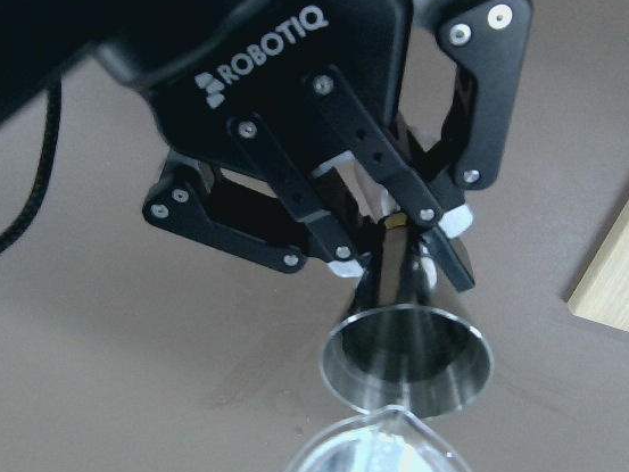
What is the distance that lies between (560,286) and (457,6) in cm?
37.6

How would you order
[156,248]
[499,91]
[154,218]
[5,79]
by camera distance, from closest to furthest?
[5,79] < [499,91] < [154,218] < [156,248]

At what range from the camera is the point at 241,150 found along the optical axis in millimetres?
149

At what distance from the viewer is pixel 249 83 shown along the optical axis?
0.138 meters

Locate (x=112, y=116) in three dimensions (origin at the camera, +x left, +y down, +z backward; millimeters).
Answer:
(163, -96, -428)

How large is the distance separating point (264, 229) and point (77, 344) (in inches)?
17.24

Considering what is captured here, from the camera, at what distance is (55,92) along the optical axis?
19.8 cm

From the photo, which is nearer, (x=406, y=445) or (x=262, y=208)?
(x=406, y=445)

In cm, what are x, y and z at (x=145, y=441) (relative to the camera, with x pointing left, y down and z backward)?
(18.9, 23.0, -58.9)

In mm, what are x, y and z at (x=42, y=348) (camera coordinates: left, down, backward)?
(280, 116, -544)

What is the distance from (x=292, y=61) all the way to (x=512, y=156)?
0.313 meters

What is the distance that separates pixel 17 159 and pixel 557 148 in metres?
0.443

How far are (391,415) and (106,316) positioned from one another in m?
0.443

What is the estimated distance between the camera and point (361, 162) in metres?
0.149

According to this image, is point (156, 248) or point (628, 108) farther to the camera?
point (156, 248)

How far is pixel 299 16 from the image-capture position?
12.8 centimetres

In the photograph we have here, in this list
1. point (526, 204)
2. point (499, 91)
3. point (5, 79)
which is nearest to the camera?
point (5, 79)

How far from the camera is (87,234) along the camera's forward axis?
18.85 inches

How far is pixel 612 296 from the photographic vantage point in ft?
1.400

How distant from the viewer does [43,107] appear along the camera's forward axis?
0.431 meters

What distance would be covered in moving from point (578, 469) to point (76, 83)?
0.596 metres

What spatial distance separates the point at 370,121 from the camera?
14.1 centimetres

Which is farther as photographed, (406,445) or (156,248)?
(156,248)
